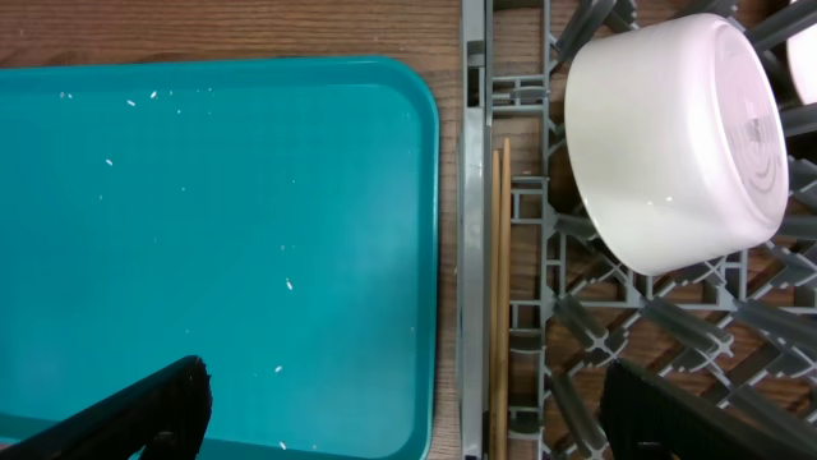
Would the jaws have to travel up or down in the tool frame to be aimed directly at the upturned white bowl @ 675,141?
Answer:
up
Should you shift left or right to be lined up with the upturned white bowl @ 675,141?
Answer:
right
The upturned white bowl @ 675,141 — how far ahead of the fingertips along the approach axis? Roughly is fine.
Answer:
0.08 meters
